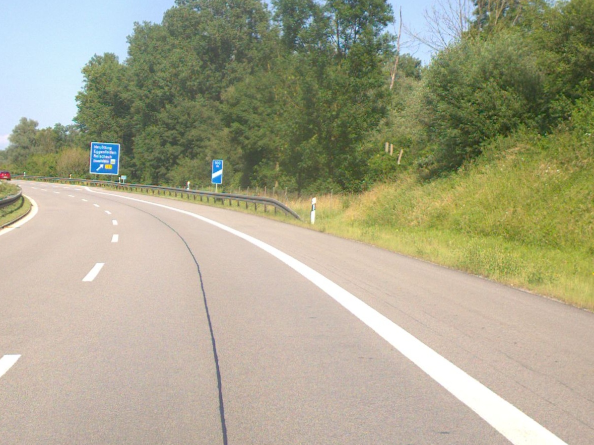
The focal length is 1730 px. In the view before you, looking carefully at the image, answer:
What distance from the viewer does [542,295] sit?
2320cm

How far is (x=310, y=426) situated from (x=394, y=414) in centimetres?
85

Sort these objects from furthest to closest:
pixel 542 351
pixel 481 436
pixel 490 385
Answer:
1. pixel 542 351
2. pixel 490 385
3. pixel 481 436

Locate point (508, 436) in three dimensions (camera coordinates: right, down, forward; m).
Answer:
(1.26, 1.27, 10.34)

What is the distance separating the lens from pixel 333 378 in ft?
43.9

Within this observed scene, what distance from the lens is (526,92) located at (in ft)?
206

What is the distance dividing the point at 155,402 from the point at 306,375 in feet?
6.64

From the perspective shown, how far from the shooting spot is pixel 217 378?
13341 millimetres

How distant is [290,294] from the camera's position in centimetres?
2314

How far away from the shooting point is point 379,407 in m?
11.8

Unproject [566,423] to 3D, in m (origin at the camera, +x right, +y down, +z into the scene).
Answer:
(1.70, 1.26, 10.97)

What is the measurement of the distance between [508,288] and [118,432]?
578 inches

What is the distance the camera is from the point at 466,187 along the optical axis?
60913mm

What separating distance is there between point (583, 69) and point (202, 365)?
149ft

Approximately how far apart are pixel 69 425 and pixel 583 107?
42721mm

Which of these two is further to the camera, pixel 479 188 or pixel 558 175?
pixel 479 188

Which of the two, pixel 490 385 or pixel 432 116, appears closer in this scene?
pixel 490 385

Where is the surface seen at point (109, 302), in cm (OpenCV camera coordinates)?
(-236, 100, 2160)

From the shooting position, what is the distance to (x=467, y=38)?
63.5m

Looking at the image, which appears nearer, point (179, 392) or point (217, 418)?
point (217, 418)

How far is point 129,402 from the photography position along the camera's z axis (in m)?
11.9

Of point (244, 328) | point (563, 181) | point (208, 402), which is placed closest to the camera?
point (208, 402)

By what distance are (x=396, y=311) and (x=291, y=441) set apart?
1010 cm
